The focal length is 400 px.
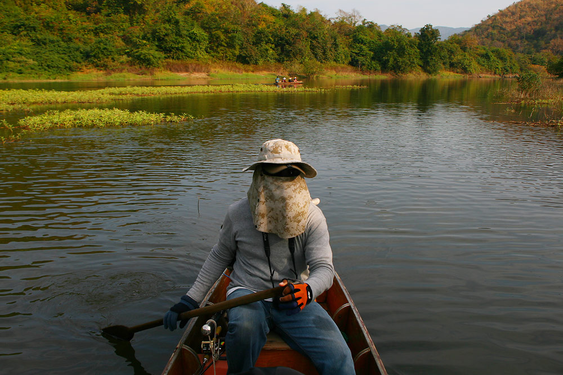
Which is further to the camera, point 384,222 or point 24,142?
point 24,142

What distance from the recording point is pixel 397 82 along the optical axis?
61.1 metres

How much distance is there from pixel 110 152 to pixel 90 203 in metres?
4.67

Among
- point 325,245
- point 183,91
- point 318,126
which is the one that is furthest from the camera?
point 183,91

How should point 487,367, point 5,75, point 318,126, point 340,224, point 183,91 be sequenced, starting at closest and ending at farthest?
point 487,367
point 340,224
point 318,126
point 183,91
point 5,75

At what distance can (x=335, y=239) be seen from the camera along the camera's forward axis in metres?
6.52

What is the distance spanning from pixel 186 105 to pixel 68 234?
61.4 ft

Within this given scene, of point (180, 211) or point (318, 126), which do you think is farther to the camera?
point (318, 126)

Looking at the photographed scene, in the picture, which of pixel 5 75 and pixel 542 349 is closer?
pixel 542 349

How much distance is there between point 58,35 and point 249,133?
5233 cm

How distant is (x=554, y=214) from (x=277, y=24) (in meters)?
75.6

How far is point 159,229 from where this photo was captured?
22.6ft

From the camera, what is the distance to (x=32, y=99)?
2247cm

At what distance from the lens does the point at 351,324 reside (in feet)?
11.3

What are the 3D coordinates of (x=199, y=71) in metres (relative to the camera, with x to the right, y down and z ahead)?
(-11.59, -16.49, 55.91)

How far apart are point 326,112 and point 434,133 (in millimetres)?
8001

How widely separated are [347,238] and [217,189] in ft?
12.0

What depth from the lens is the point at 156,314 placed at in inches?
180

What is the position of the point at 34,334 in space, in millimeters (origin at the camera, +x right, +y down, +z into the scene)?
(-2602, 1549, 4164)

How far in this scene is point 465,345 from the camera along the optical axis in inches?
160

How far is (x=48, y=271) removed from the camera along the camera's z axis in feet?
17.6

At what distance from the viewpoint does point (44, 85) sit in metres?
37.4

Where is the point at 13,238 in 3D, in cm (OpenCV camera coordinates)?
(-426, 81, 629)
